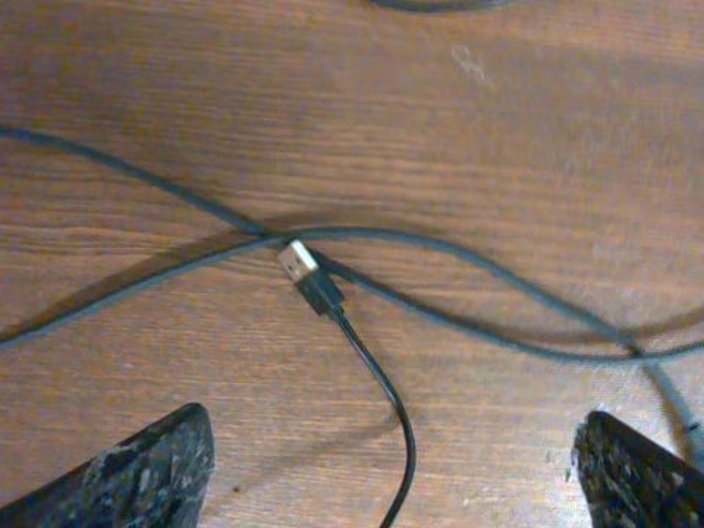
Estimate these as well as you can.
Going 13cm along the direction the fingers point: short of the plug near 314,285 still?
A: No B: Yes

A

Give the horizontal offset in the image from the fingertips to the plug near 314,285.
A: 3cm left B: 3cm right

A

